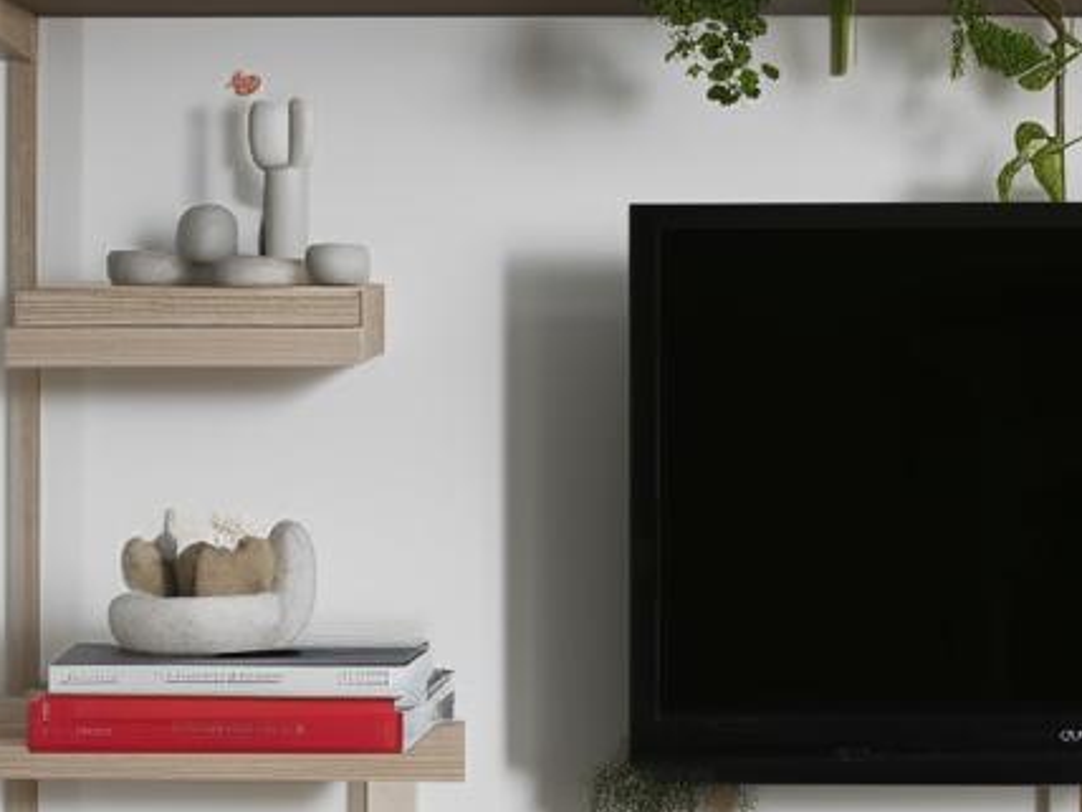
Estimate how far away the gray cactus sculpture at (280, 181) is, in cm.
289.1
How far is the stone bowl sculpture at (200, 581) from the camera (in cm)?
278.9
